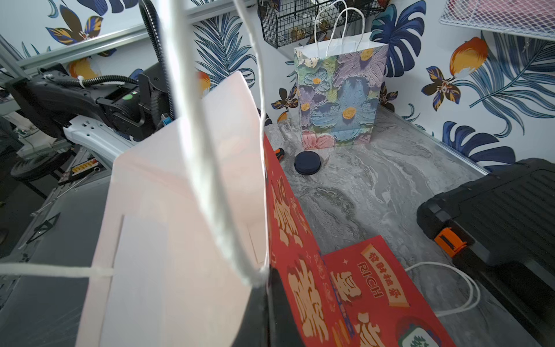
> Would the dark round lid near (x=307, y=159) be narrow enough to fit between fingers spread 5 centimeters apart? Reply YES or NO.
NO
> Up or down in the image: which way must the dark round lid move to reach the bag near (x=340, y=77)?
up
